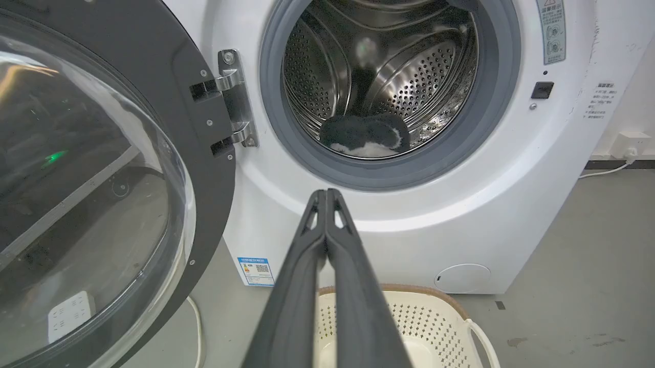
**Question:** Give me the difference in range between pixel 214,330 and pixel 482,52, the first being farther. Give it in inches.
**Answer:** 9.1 inches

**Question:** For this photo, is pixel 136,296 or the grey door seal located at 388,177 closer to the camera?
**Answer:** pixel 136,296

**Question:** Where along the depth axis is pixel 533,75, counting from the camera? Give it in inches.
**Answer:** 12.1 inches

